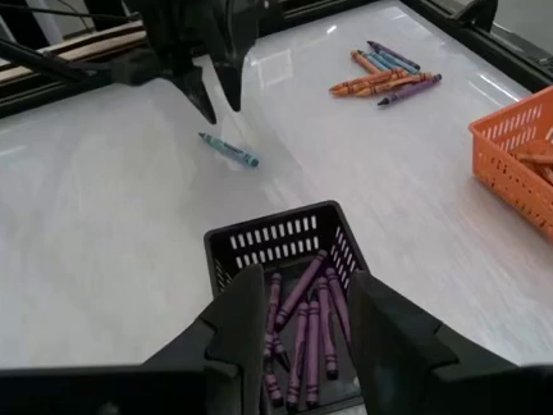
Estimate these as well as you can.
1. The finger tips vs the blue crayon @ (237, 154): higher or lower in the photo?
In the photo, the finger tips appear lower than the blue crayon @ (237, 154).
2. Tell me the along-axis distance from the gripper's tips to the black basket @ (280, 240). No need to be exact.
Roughly 23 centimetres.
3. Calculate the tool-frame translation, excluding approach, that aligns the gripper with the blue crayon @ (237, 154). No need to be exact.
Go 5 centimetres to the left and 4 centimetres down.
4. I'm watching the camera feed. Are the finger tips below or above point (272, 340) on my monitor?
The finger tips appear above point (272, 340) in the image.
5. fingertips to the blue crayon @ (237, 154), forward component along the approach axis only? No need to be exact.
About 36 centimetres.
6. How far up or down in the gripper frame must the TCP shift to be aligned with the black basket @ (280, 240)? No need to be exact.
It's 9 centimetres down in the gripper's frame.
